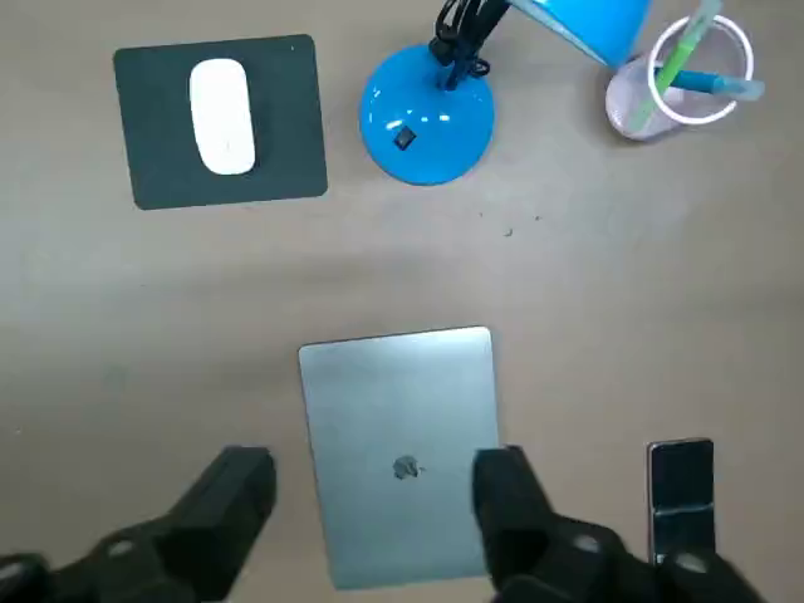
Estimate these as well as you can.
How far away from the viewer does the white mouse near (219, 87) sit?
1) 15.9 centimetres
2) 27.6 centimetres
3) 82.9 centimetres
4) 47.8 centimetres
4
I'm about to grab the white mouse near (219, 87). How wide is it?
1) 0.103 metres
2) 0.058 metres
2
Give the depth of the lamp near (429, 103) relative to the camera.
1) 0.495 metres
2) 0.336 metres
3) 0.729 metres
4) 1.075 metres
1
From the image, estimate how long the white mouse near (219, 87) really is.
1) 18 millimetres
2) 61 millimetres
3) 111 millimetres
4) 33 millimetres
3
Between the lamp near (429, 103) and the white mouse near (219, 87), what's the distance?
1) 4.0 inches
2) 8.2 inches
2
